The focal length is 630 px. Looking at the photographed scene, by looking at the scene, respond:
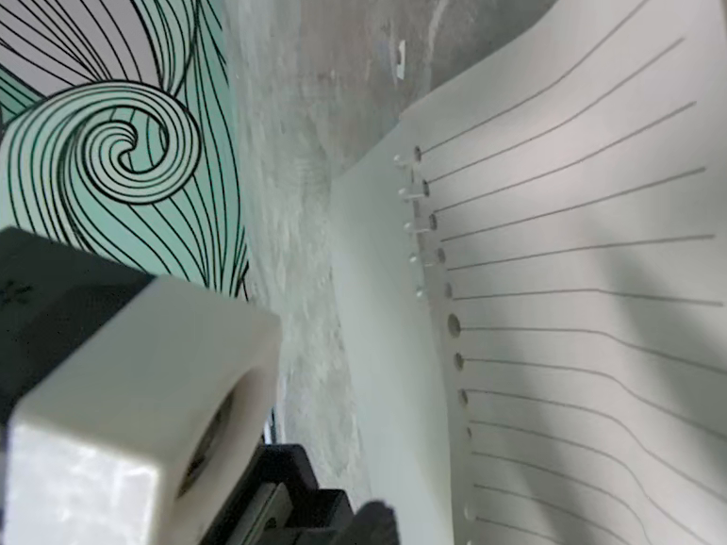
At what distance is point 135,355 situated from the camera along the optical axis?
0.108m

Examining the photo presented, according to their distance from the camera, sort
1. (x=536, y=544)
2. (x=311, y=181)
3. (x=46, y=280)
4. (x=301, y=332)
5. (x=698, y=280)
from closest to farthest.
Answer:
(x=698, y=280) → (x=46, y=280) → (x=536, y=544) → (x=311, y=181) → (x=301, y=332)

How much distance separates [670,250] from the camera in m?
0.098

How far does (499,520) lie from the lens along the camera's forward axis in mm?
189

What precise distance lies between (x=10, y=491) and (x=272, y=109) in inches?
14.97

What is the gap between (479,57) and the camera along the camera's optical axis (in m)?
0.163

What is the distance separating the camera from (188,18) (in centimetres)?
71.0

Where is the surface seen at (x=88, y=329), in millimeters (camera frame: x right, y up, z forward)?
(-36, -6, 109)

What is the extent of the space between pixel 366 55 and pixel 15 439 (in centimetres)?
18.8

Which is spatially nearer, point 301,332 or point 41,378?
point 41,378

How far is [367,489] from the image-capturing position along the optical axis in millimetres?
336

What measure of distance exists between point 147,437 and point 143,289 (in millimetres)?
26

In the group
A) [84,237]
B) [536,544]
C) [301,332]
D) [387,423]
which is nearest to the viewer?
[536,544]

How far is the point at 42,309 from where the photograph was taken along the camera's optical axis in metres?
0.111

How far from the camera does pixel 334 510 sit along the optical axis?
0.175m

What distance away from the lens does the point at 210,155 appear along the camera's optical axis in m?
0.749

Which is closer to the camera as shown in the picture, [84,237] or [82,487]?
[82,487]

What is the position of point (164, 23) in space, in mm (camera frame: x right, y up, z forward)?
(-190, 239, 709)

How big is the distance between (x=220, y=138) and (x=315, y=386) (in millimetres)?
393

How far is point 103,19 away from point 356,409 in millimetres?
524

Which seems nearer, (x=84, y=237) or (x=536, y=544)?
(x=536, y=544)

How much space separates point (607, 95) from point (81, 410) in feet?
0.294

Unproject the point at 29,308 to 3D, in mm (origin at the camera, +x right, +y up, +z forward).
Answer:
(-44, -3, 111)
